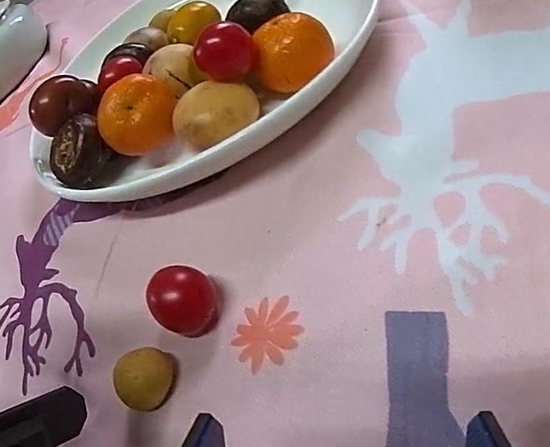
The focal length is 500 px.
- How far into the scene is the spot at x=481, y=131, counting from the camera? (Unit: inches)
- 8.6 inches.
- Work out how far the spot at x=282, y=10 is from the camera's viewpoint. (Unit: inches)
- 11.1 inches.
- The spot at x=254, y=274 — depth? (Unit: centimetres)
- 22.5 centimetres.
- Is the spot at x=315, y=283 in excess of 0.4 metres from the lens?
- No.
